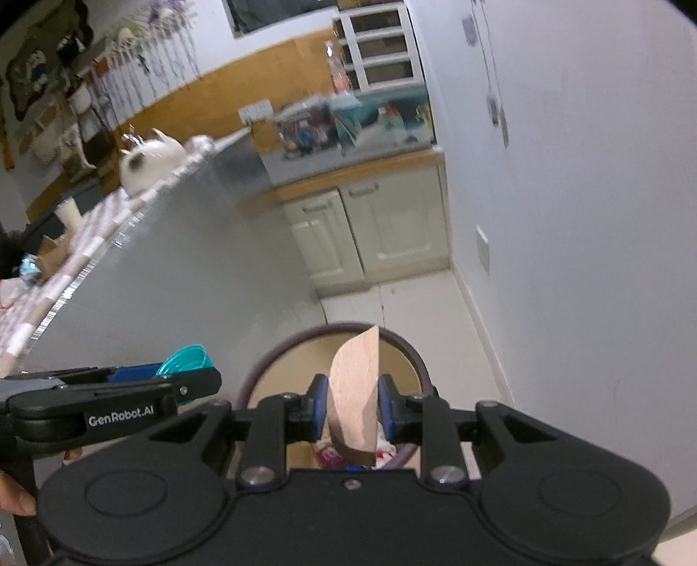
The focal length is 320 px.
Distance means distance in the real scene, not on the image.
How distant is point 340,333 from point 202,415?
391 millimetres

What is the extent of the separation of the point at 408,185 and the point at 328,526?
1.125 m

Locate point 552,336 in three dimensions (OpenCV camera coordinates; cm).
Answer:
(34.5, 6.0, 49.2)

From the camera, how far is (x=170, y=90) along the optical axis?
1.228 m

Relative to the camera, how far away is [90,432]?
0.095 meters

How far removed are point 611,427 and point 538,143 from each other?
41.1 cm

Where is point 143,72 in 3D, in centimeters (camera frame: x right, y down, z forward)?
(-114.0, -123.4, 112.4)

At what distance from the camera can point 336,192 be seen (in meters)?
1.066

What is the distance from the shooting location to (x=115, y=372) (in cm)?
18.3

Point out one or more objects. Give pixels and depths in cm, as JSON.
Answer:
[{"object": "thin wood slice", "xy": [355, 392], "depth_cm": 13.6}]

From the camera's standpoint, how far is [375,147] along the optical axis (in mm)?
1012

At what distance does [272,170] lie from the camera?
3.842 feet

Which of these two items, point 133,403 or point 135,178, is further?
point 135,178

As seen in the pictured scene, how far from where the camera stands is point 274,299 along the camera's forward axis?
82.8cm

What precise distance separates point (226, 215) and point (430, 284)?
0.863m

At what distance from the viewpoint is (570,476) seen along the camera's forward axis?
1.86 inches

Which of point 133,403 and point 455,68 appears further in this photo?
point 455,68
